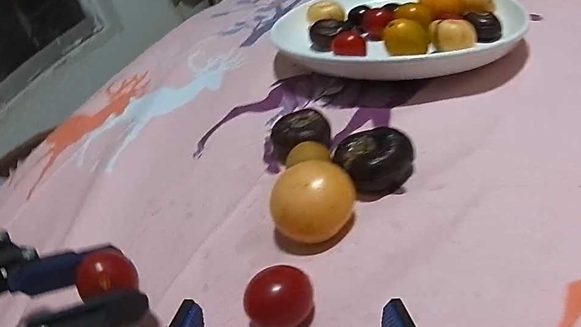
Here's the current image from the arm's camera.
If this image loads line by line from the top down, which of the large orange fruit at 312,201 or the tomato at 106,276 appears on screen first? the large orange fruit
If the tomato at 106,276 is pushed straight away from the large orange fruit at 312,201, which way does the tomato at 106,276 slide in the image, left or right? left
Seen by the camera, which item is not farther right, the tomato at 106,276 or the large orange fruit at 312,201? the tomato
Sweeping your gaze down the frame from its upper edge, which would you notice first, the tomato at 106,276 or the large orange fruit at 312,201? the large orange fruit
